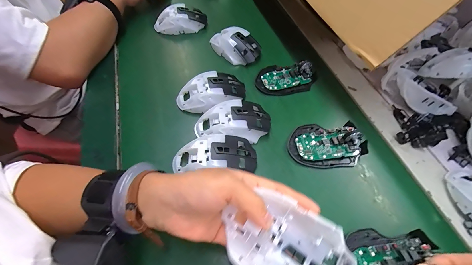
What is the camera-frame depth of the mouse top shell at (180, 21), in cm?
46.9
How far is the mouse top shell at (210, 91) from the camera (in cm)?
36.2
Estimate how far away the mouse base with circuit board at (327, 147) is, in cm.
32.2
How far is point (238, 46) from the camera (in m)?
0.411
